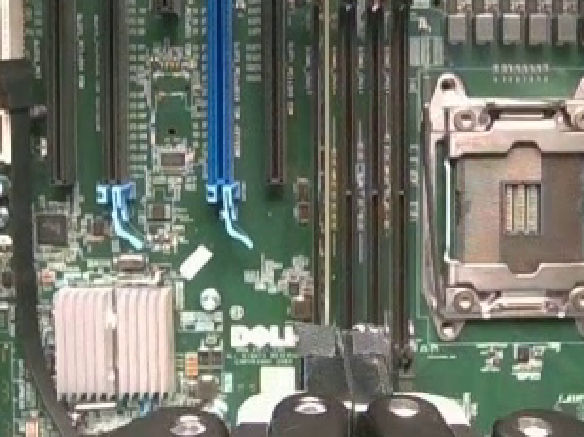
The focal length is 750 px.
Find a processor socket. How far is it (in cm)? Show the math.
Location: (518, 171)
Endpoints: (520, 101), (520, 316)
Span in the image = 316 - 101 = 215 px
Actual span ~ 8.3 cm
Depth = focal length * actual span / span in the image = 750 * 8.3 / 215 = 29.0 cm
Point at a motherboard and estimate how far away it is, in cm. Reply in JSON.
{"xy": [220, 163], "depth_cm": 28.2}
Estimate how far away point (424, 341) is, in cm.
29.1
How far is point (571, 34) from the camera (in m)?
0.28
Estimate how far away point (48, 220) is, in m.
0.29
